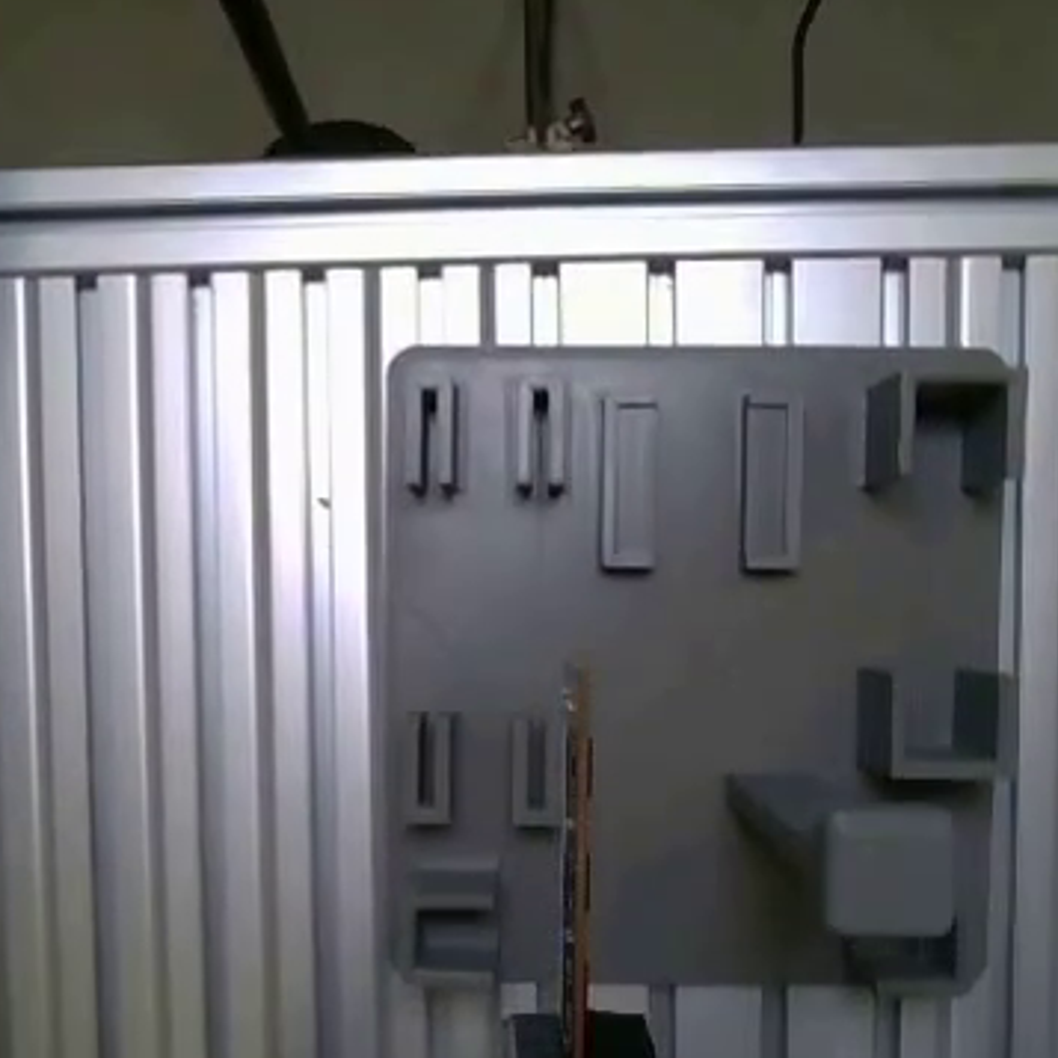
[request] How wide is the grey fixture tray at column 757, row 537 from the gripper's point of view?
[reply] 201 millimetres or so.
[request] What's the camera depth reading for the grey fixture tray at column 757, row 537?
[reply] About 386 millimetres.
